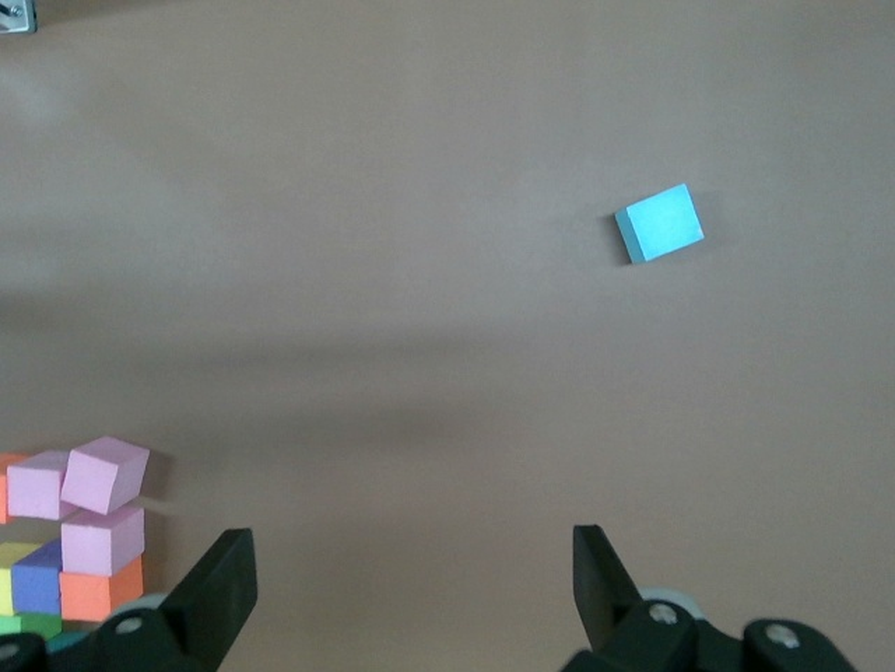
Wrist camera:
Q1. Is the loose light blue cube at [660, 223]'s width bigger than 10 cm?
A: No B: Yes
A1. A

Q2. How far away from the viewer does the loose light blue cube at [660, 223] sit?
A: 53.9 cm B: 114.6 cm C: 244.0 cm
A2. A

